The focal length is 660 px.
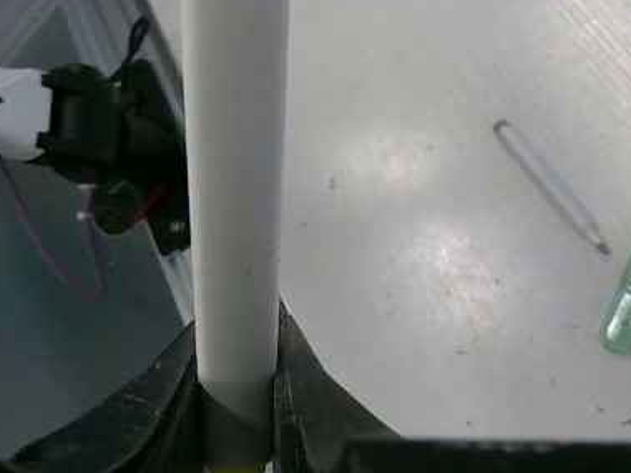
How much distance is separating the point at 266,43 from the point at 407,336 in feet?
1.38

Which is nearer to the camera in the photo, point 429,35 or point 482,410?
point 482,410

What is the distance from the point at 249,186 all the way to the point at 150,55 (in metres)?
0.60

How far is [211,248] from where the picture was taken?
0.09 meters

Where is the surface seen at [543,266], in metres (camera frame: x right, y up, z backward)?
(0.149, -0.020, -0.439)

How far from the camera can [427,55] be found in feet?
1.63

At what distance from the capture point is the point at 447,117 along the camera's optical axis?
0.48 m

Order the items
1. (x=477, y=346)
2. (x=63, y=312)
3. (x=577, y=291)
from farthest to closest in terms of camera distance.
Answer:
(x=63, y=312) > (x=477, y=346) > (x=577, y=291)

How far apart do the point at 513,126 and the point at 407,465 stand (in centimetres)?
44.7

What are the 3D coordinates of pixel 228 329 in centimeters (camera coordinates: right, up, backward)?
(-1.4, -1.4, -10.1)

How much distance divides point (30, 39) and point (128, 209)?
29.8 cm

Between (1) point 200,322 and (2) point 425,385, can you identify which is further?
(2) point 425,385

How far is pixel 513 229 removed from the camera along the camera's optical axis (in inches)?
17.75

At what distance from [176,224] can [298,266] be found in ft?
0.42

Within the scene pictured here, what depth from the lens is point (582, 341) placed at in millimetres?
422

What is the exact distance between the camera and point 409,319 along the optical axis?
0.48 meters

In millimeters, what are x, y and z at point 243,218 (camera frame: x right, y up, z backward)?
(-10, 3, -91)

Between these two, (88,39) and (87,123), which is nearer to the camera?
(87,123)

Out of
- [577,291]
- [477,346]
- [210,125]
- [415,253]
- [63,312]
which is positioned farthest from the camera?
[63,312]

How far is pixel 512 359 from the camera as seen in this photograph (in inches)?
17.43

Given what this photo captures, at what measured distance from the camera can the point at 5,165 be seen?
29.95 inches

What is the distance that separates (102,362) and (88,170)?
221mm

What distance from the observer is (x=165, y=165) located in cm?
59.5
